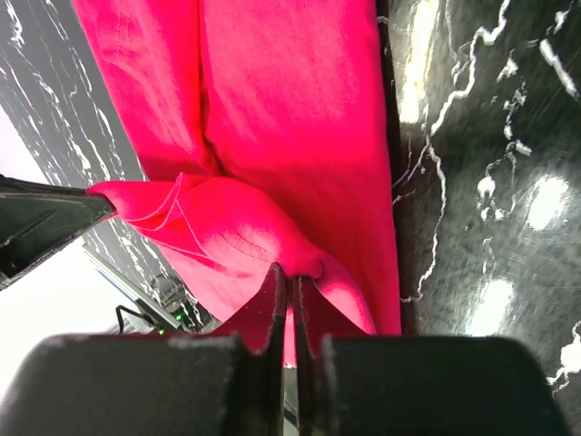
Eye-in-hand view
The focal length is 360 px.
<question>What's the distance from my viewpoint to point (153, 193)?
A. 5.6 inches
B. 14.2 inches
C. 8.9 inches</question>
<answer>C</answer>
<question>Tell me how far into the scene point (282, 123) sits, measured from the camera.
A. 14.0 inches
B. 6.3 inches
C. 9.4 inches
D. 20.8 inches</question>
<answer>B</answer>
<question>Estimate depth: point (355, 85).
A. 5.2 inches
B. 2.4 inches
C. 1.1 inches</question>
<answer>A</answer>
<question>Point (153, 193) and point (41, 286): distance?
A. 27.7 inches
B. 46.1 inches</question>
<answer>A</answer>
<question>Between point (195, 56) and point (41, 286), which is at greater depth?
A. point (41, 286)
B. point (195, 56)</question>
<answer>A</answer>
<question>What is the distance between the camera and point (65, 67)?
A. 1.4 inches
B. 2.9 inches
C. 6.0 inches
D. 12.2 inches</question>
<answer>D</answer>
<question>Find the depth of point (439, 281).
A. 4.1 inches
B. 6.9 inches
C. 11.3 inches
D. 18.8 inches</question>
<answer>B</answer>
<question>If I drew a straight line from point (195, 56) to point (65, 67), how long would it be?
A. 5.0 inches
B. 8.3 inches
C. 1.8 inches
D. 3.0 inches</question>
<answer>B</answer>
